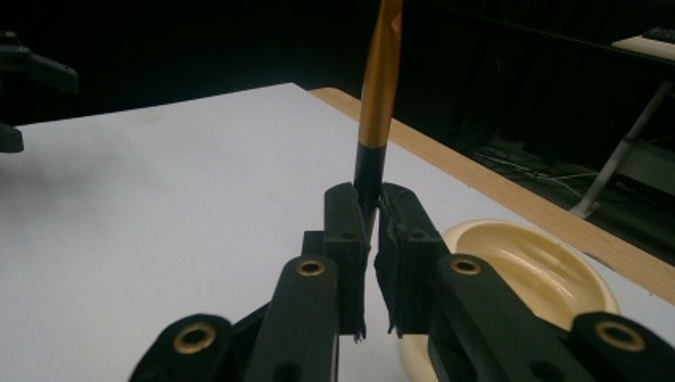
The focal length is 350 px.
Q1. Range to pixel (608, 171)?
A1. 138.2 cm

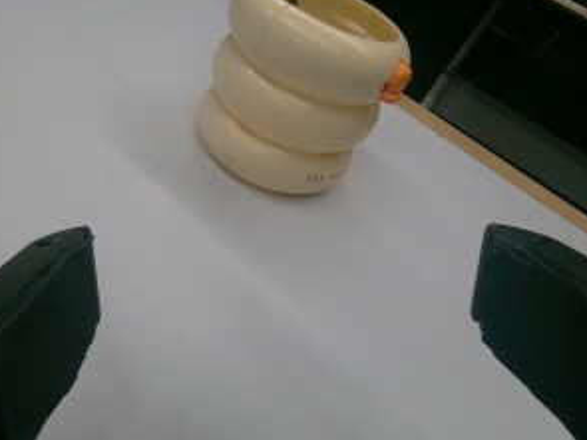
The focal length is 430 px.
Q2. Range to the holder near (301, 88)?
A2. 21.4 cm

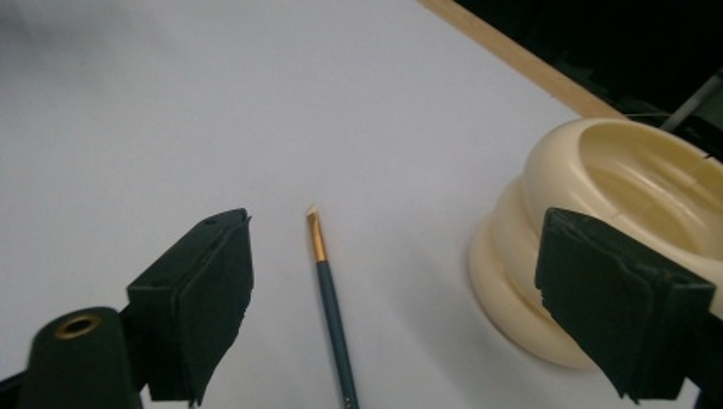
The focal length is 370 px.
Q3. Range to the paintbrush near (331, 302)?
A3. 19.7 cm

